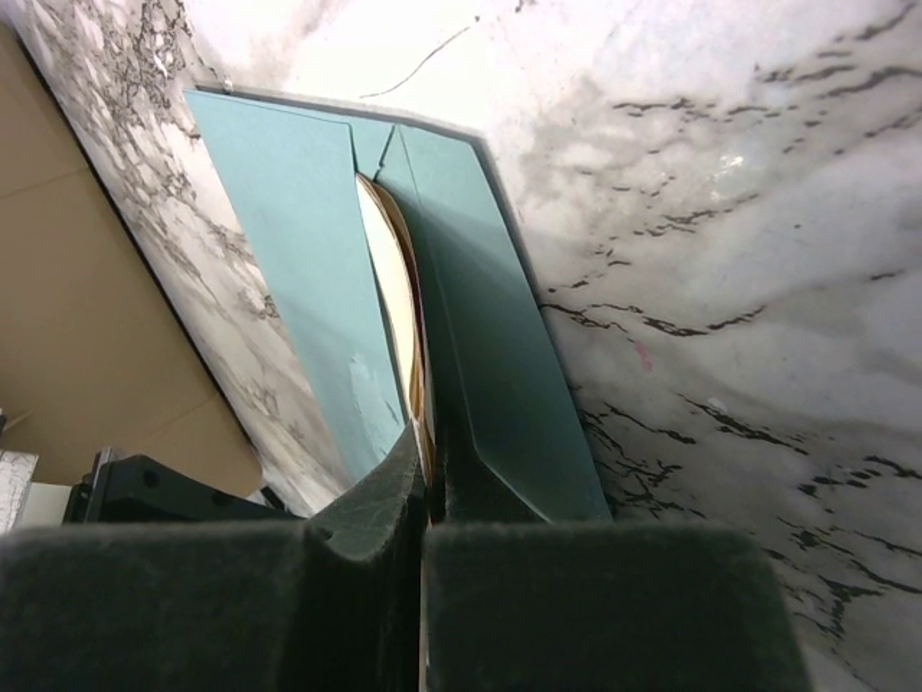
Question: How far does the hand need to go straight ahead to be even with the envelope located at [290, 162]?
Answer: The envelope located at [290, 162] is 5.0 cm ahead.

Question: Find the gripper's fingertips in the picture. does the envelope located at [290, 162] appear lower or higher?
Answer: The envelope located at [290, 162] is higher in the picture.

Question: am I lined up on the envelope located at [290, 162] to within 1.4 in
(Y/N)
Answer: N.

